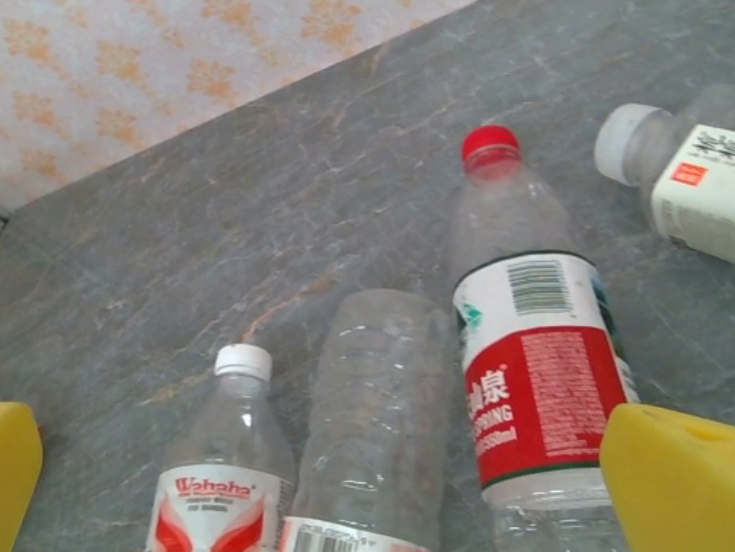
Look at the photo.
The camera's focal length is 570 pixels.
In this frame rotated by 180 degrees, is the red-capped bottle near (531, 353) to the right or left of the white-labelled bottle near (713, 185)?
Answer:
right
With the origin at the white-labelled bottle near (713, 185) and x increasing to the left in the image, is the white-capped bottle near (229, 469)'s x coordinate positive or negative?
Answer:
positive
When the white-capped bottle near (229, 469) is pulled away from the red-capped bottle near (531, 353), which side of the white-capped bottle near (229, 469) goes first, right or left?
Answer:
left
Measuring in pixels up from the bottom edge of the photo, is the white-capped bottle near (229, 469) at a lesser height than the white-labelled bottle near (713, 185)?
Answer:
yes
